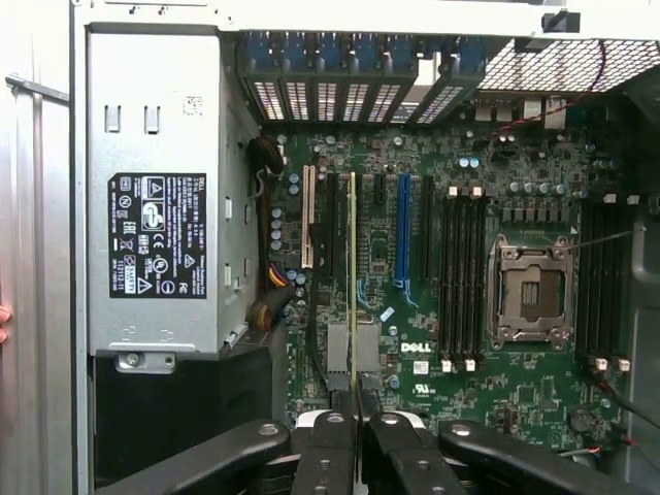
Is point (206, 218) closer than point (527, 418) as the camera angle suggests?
Yes

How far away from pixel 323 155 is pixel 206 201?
0.166 metres

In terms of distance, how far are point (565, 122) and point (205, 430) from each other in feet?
1.214

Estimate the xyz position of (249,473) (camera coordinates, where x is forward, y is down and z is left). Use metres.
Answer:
(0.092, 0.051, 0.018)

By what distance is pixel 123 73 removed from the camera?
20.3cm

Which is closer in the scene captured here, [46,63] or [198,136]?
[198,136]

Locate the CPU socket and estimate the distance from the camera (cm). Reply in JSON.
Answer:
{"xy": [531, 292], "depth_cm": 35.8}

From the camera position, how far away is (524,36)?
0.205 meters

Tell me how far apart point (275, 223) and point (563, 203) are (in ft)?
0.832

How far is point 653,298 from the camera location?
1.112ft

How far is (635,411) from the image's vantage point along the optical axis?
333 mm

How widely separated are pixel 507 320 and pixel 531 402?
3.18 inches

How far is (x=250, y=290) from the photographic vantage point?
31.4 centimetres

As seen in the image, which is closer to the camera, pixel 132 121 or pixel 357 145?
pixel 132 121

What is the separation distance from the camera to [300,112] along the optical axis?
12.58 inches

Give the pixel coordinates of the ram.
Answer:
(353, 268)

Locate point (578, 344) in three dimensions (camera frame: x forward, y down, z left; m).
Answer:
(0.359, 0.082, -0.222)

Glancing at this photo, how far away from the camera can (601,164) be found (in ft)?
1.145

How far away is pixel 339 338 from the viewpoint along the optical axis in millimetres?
348
